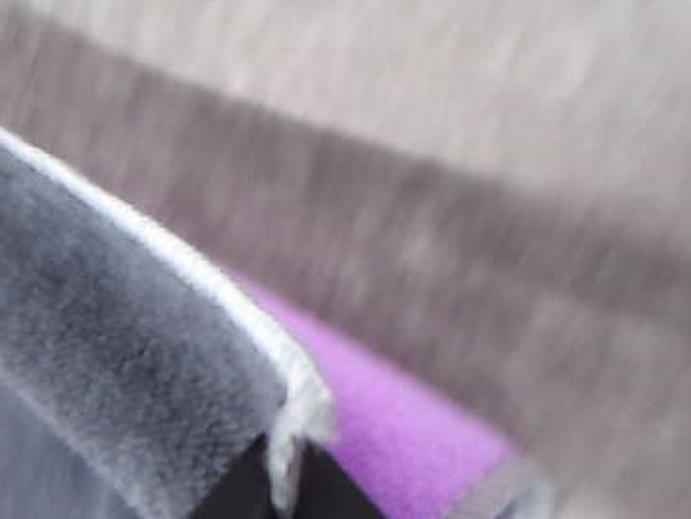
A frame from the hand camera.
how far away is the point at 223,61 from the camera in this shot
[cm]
22.0 cm.

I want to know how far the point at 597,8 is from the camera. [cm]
17.2 cm.

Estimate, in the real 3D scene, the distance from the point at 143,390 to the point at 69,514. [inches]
3.3 in.

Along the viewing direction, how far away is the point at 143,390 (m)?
0.158 m.

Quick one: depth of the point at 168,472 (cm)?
15.2 cm.

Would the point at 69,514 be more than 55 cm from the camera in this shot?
No.

